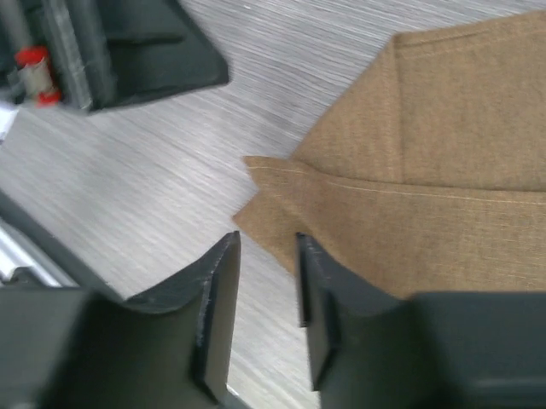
the surface at [256, 342]/the surface at [147, 153] closer to camera: surface at [256, 342]
measured distance the surface at [397, 72] to the surface at [147, 153] (centimetres): 25.0
the surface at [280, 353] camera distance (centimetres): 28.0
